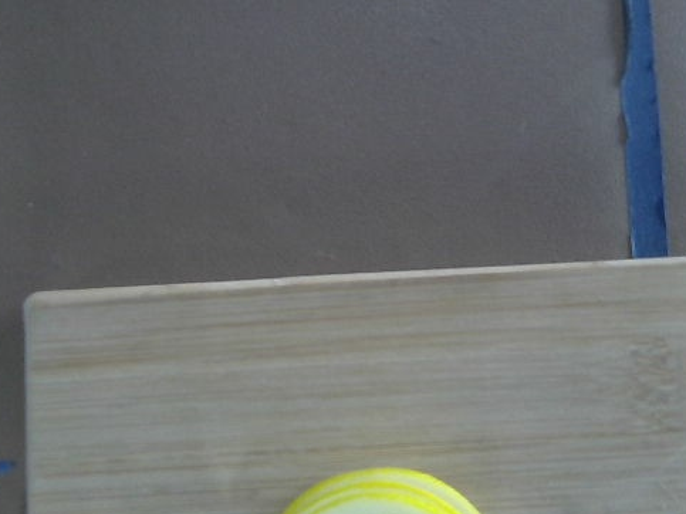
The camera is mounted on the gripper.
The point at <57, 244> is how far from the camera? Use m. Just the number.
0.182
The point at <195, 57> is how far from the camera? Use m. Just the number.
0.186
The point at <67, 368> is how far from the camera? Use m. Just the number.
0.163
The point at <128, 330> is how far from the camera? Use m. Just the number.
0.164
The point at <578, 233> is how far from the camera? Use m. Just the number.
0.185
